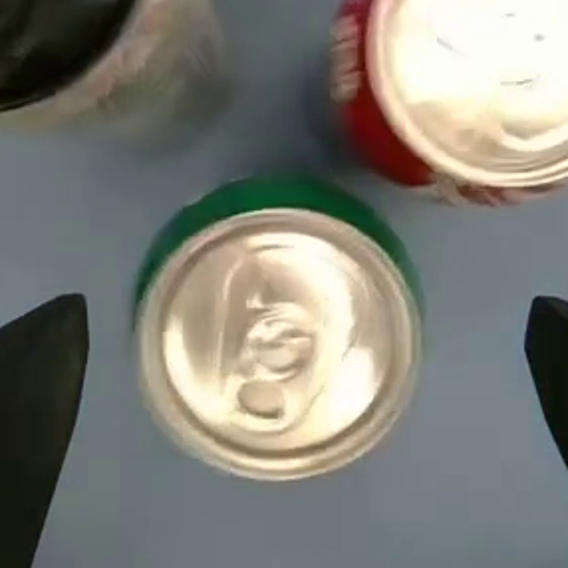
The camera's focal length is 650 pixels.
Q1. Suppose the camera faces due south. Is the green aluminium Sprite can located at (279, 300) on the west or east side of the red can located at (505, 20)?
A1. east

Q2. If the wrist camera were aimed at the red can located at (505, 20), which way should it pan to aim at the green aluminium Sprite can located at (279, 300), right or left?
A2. left

